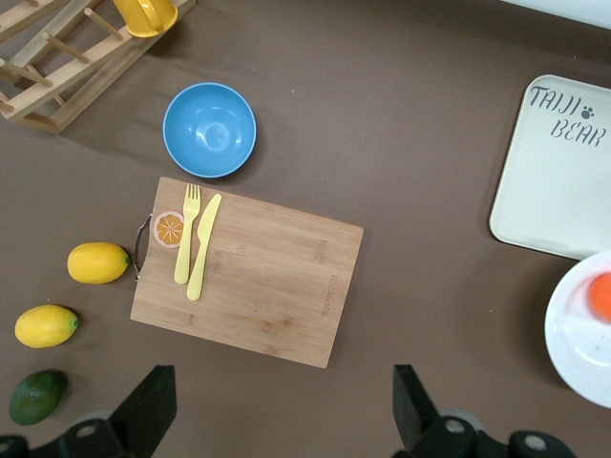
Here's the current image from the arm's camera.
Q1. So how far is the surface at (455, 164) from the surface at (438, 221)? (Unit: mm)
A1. 95 millimetres.

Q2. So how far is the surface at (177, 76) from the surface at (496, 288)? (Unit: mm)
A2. 615 millimetres.

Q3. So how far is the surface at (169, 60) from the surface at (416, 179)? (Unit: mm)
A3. 432 millimetres.

